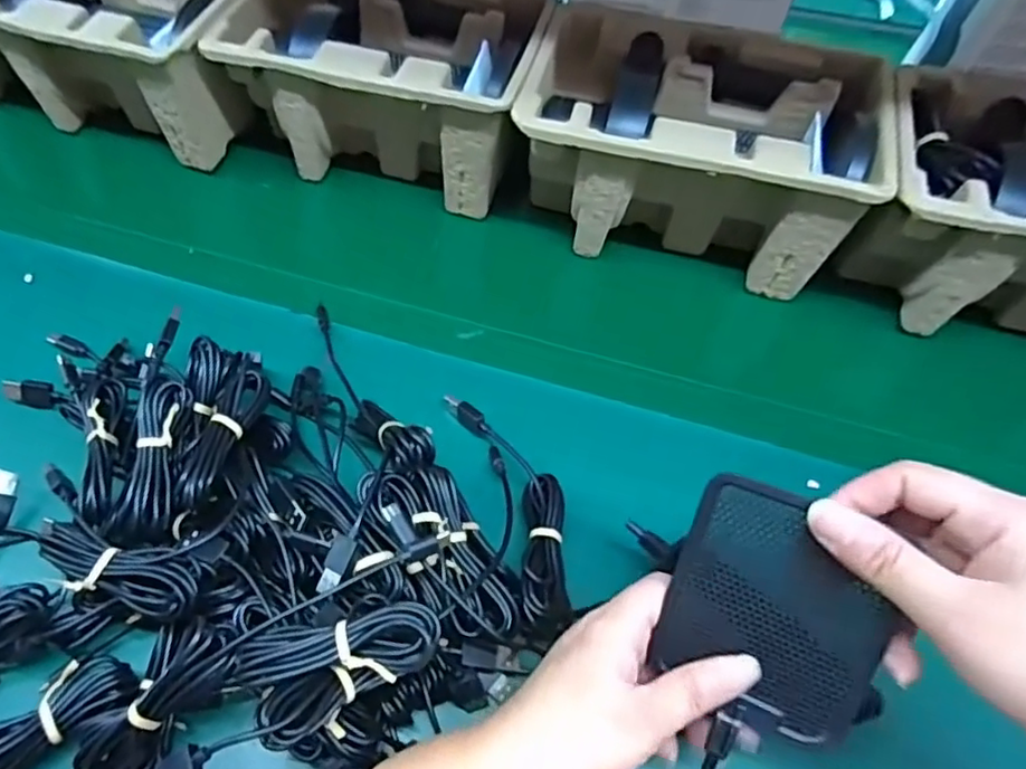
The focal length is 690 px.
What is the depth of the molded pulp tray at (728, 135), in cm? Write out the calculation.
Edges: (511, 113), (896, 191)
Real size ≈ 27.7 cm
Apparent size = √((896 - 511)² + (191 - 113)²) = 393 px
Distance = focal length × real size / apparent size = 690 × 27.7 / 393 = 48.6 cm
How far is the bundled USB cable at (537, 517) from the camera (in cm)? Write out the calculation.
Edges: (465, 401), (551, 641)
Real size ≈ 14.1 cm
Apparent size = √((551 - 465)² + (641 - 401)²) = 255 px
Distance = focal length × real size / apparent size = 690 × 14.1 / 255 = 38.2 cm
